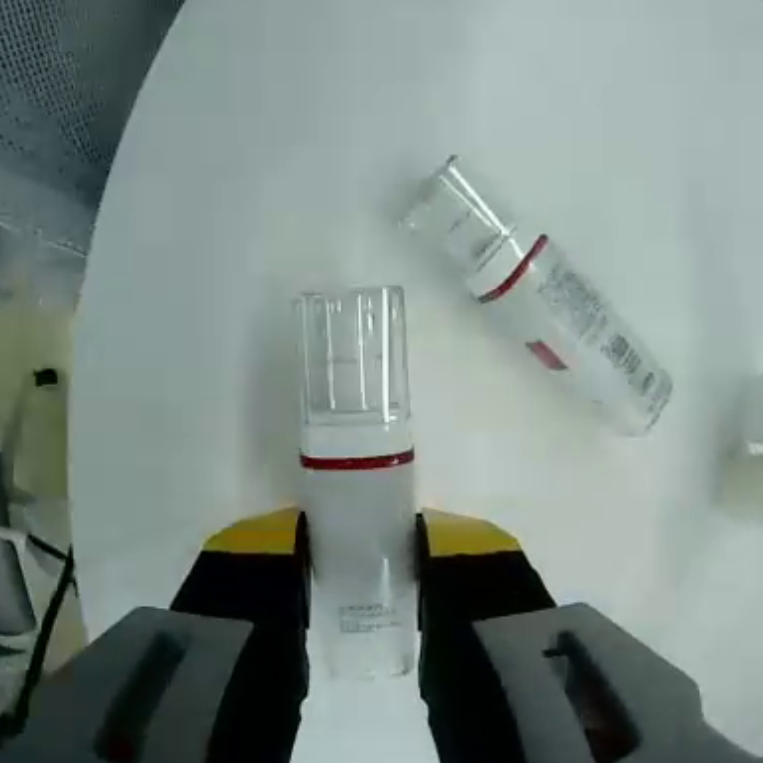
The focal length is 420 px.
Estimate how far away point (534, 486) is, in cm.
14.4
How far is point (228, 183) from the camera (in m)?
0.144
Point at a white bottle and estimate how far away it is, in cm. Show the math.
Position in the image: (355, 405)
Edges: (303, 484), (412, 481)
Size in pixels = sqrt((412 - 303)^2 + (484 - 481)^2) = 109 px
Physical size: about 2.6 cm
Distance from the camera = focal length * physical size / size in pixels = 420 * 2.6 / 109 = 10.0 cm
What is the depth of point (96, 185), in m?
0.142
